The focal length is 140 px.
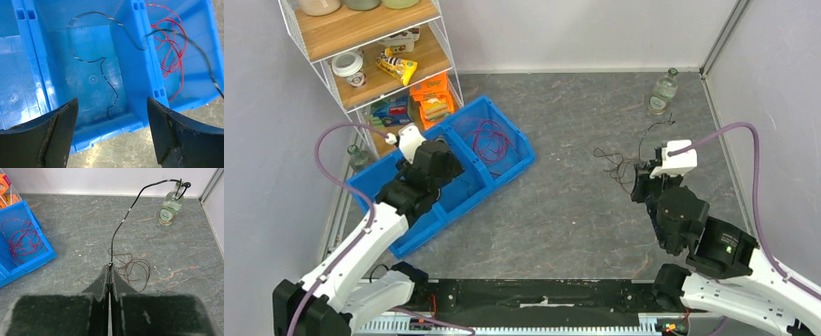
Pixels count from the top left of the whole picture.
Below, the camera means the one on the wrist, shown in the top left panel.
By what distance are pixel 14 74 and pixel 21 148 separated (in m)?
0.237

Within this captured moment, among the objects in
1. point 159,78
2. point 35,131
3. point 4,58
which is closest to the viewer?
point 35,131

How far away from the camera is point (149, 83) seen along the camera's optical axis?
21.0 cm

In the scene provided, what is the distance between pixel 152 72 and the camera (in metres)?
0.206

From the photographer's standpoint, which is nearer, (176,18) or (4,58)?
(4,58)

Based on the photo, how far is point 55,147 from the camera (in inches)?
3.69

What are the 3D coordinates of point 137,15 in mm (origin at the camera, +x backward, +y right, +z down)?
(-203, 34, -102)

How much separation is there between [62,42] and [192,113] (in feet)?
1.194

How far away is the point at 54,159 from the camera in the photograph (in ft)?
0.302

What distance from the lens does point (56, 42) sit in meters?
0.269

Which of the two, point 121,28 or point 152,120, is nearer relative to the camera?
point 152,120

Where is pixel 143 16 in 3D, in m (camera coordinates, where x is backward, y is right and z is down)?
(-0.206, 0.045, -0.102)

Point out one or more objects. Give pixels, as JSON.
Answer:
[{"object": "dark cable", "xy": [105, 77]}, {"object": "red cable", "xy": [172, 46]}]

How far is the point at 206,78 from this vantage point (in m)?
0.279

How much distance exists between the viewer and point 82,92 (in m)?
0.279

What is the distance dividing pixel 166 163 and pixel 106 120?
0.653 feet

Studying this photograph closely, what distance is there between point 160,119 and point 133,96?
0.542 feet

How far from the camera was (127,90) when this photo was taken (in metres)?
0.288
